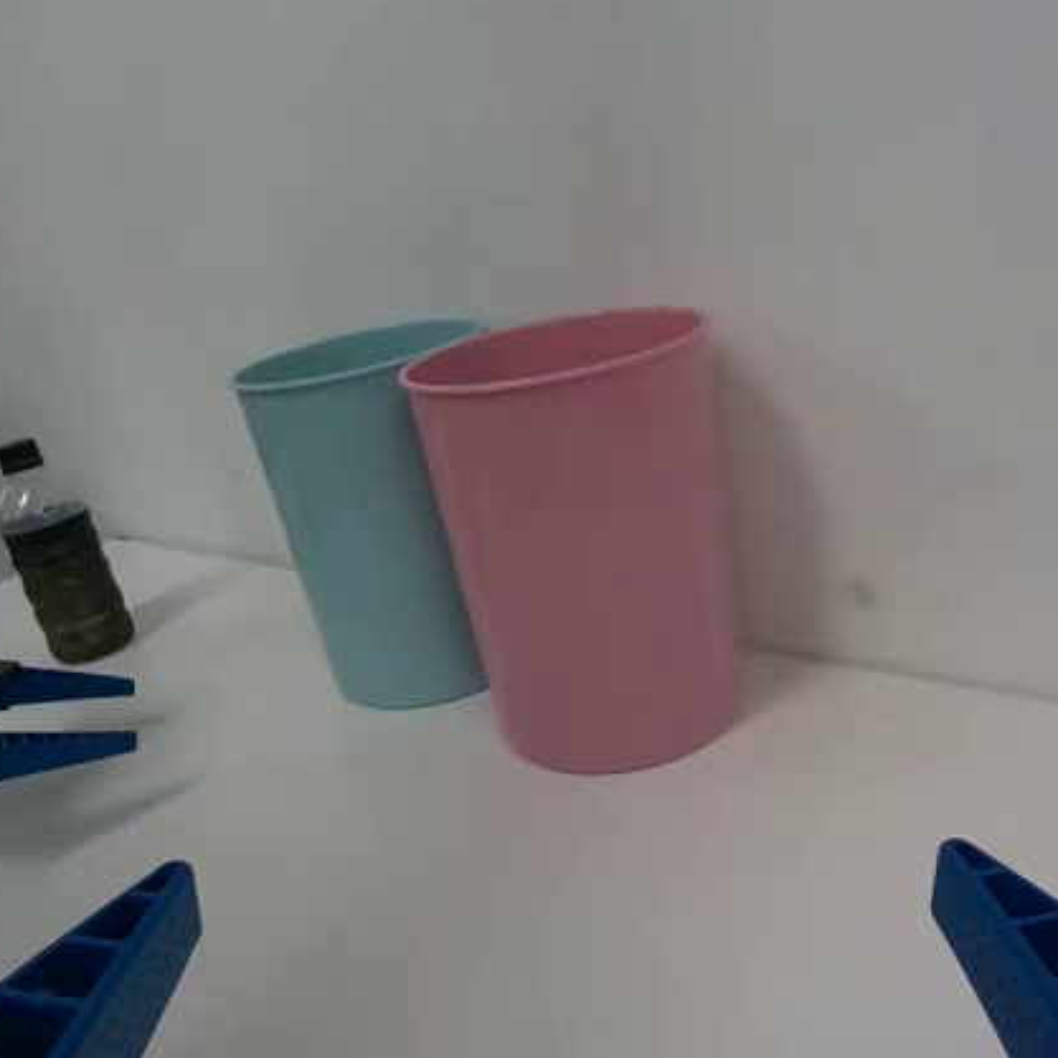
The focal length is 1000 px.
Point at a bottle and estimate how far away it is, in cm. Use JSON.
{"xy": [67, 564], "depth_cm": 79.9}
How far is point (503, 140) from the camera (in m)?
0.587
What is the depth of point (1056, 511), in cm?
49.0
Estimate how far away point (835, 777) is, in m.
0.505
